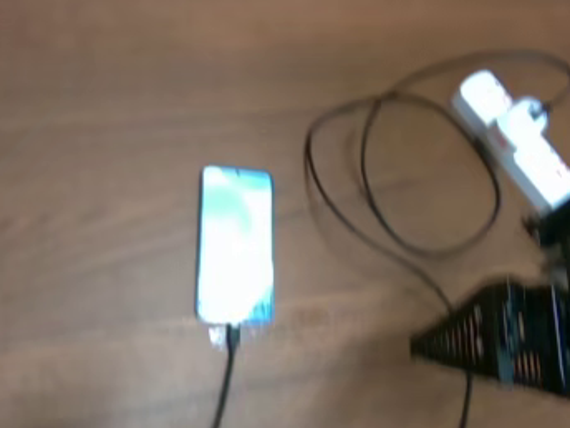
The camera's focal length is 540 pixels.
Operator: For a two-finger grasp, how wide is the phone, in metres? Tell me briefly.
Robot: The estimated width of the phone is 0.074 m.
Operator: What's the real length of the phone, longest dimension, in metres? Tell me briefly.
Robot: The estimate for the length of the phone is 0.163 m.
